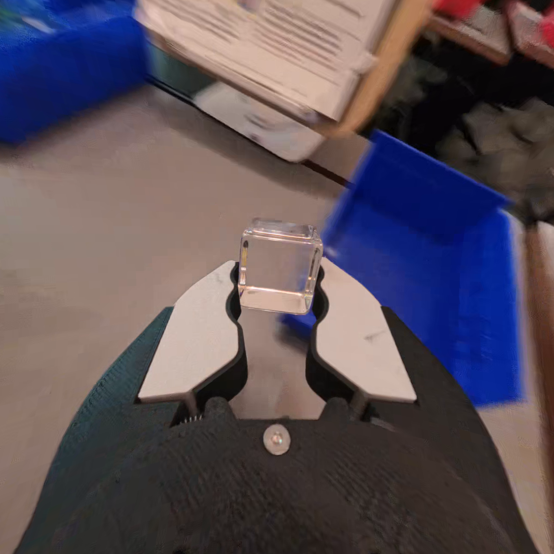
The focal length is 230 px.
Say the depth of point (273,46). About 29.0 cm
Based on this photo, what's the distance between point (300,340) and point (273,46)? About 36.4 cm
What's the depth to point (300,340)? About 27.8 cm
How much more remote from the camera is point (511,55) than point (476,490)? About 101.5 cm
